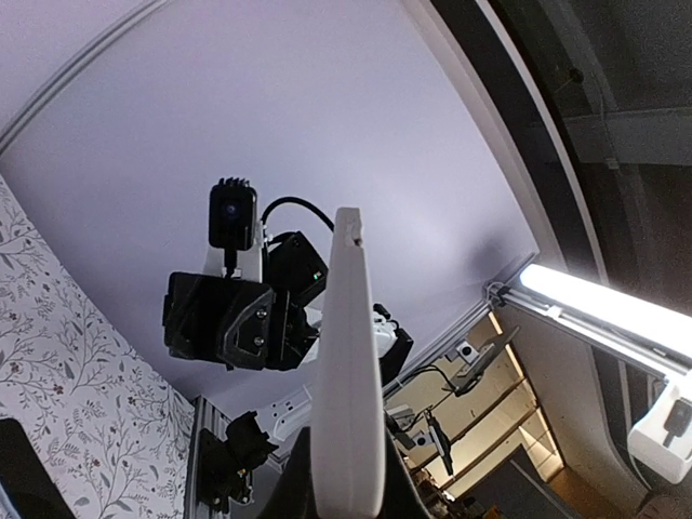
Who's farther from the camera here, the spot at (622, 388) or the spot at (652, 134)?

the spot at (622, 388)

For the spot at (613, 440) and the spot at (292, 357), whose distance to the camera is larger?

the spot at (613, 440)

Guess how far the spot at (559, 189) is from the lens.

2.42m

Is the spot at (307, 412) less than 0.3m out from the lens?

no

